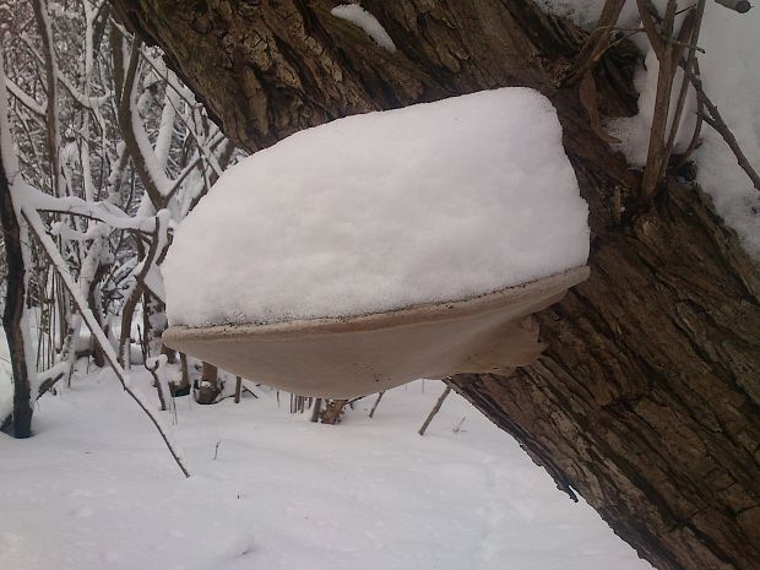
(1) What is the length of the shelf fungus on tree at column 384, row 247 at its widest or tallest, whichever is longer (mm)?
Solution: 260 mm
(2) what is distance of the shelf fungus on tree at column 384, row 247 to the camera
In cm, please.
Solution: 50.2 cm
